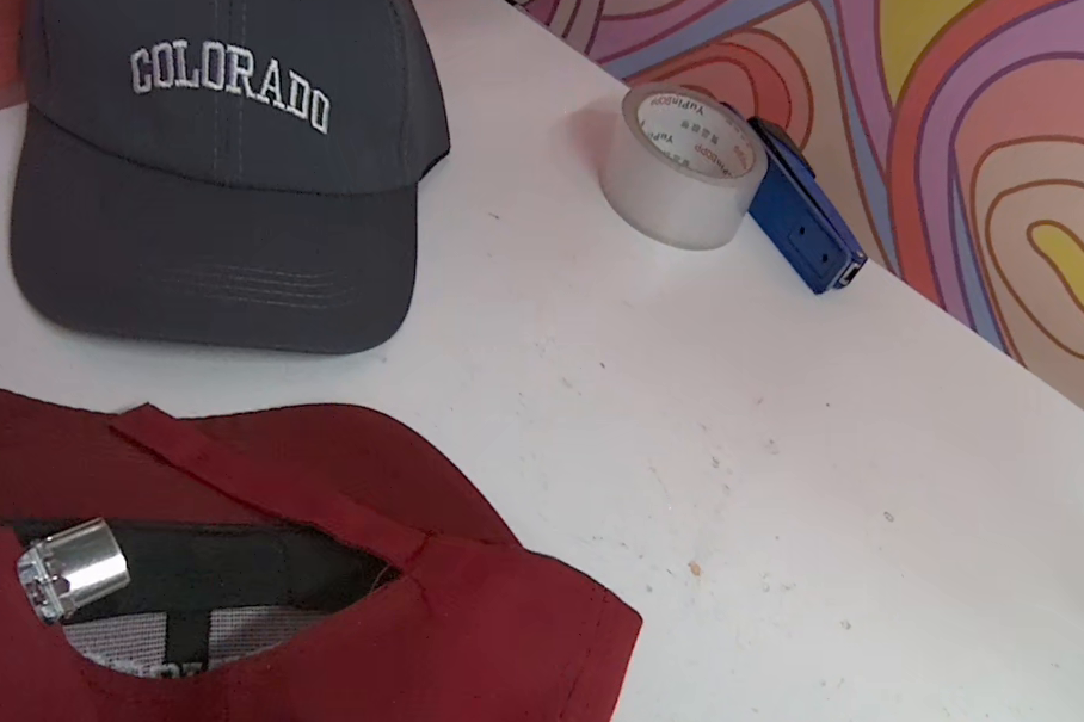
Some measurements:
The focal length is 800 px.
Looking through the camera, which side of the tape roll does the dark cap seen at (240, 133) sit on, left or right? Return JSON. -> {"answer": "left"}
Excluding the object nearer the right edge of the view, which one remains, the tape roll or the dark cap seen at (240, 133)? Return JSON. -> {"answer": "the dark cap"}
